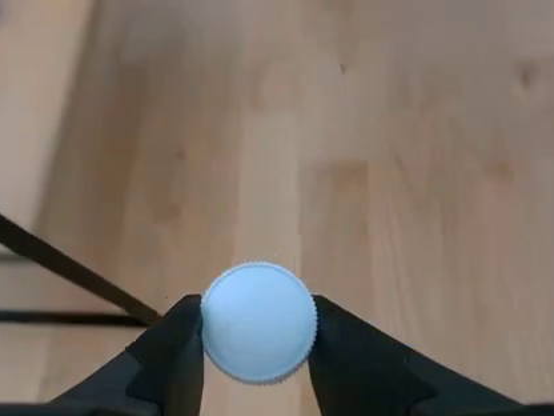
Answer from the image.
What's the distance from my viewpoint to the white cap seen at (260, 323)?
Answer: 9.0 cm or so.
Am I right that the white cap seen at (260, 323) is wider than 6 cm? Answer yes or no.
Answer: no
